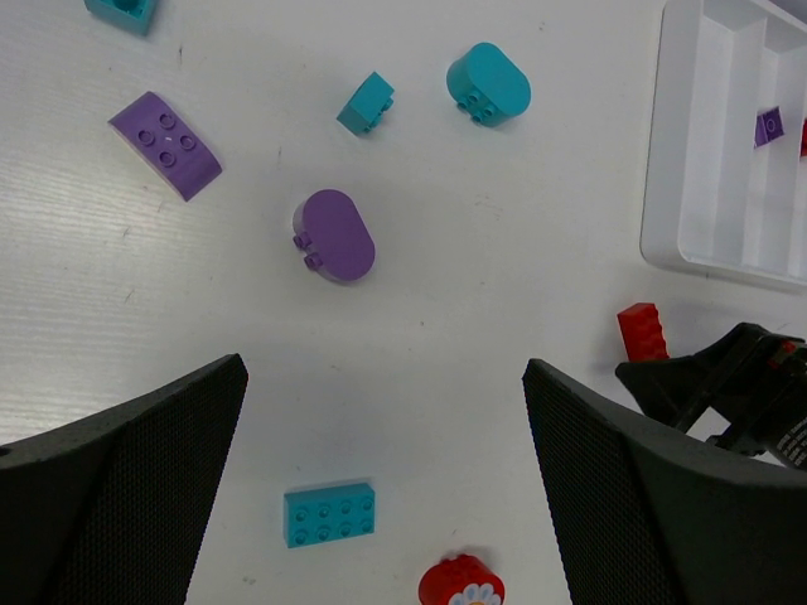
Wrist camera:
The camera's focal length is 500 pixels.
1. Toward the small purple brick at pixel column 149, row 125: must the teal brick at pixel column 332, row 513 shift left or right in the frame?
left
2. From the gripper's fingertips, is the purple rounded lego at pixel column 334, row 240 farther than 46 cm away in a straight line? (yes/no)
no
3. If the robot picked up the small purple brick at pixel column 149, row 125 and carried it over to the teal brick at pixel column 332, row 513, would it move up or down in the image?
down
